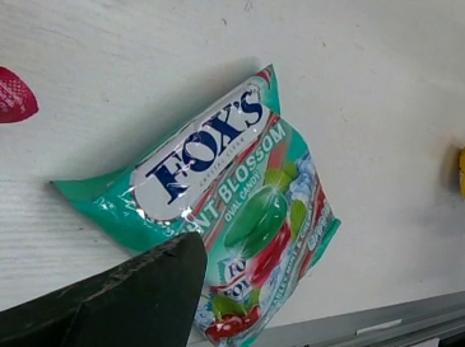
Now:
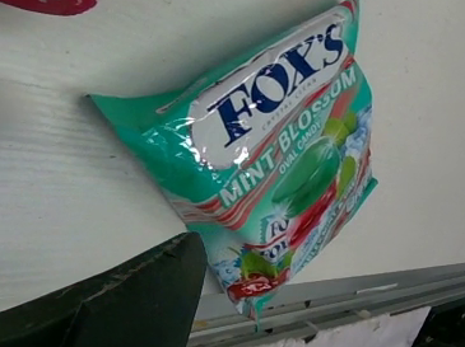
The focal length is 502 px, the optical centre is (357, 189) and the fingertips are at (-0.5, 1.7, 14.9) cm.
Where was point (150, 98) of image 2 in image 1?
[104, 176]
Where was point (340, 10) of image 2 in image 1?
[254, 80]
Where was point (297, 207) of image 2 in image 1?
[252, 249]
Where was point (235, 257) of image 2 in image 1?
[205, 301]
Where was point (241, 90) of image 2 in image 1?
[173, 157]
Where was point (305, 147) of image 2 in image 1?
[248, 196]
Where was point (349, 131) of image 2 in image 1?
[291, 178]
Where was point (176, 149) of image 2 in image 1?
[123, 211]
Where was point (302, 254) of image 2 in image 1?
[270, 292]
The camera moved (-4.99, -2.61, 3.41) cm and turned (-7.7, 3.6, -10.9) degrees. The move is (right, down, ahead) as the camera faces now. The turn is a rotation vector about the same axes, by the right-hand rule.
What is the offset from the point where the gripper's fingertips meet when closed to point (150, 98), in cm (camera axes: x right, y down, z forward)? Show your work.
Same point in image 1: (104, 176)
Lens distortion: small
Corrected for the turn = (104, 176) rotated by (7.7, -3.6, 10.9) degrees = (72, 53)
Parallax in x = 72 - 150 = -78 px
Pixels from centre = 72 - 357 = -285 px
Depth = (focal length * move right - pixels from centre * move ahead) / parallax = (502 * (-4.99) - (-285) * 3.41) / (-78) = (-2504.98 - (-971.85)) / (-78) = -1533.13 / (-78) = 19.7 cm
Right of the camera = (x - centre x) * depth / focal length = (150 - 357) * 19.7 / 502 = -8.1 cm
Down from the camera = (y - centre y) * depth / focal length = (98 - 189) * 19.7 / 502 = -3.6 cm
Offset = (right, down, depth) - fingertips = (-8.1, -3.6, 19.7) - (-0.5, 1.7, 14.9) = (-7.6, -5.3, 4.8) cm
Between the fingers? no
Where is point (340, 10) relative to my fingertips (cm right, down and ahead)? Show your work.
Same point in image 1: (254, 80)
Lens distortion: small
Corrected for the turn = (254, 80) rotated by (7.7, -3.6, 10.9) degrees = (246, -17)
Parallax in x = 246 - 340 = -94 px
Pixels from centre = 246 - 357 = -111 px
Depth = (focal length * move right - pixels from centre * move ahead) / parallax = (502 * (-4.99) - (-111) * 3.41) / (-94) = (-2504.98 - (-378.51)) / (-94) = -2126.47 / (-94) = 22.6 cm
Right of the camera = (x - centre x) * depth / focal length = (340 - 357) * 22.6 / 502 = -0.8 cm
Down from the camera = (y - centre y) * depth / focal length = (10 - 189) * 22.6 / 502 = -8.1 cm
Offset = (right, down, depth) - fingertips = (-0.8, -8.1, 22.6) - (-0.5, 1.7, 14.9) = (-0.3, -9.8, 7.7) cm
Between the fingers? no
